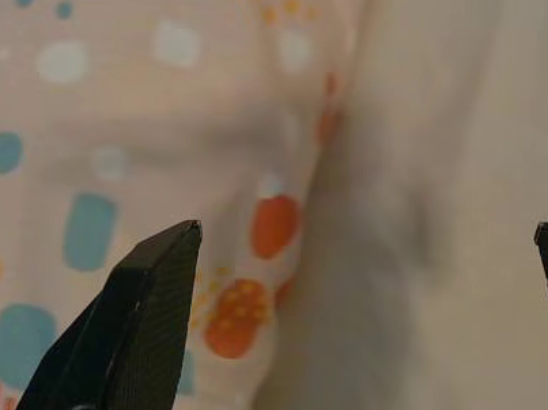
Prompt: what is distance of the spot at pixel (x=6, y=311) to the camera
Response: 16.5 cm

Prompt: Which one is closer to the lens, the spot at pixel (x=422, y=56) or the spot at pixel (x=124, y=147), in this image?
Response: the spot at pixel (x=124, y=147)

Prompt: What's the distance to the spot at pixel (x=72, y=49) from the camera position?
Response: 17.1 cm

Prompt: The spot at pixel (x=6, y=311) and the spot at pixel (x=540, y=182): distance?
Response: 19.6 cm

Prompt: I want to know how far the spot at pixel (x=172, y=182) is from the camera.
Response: 17.0 cm

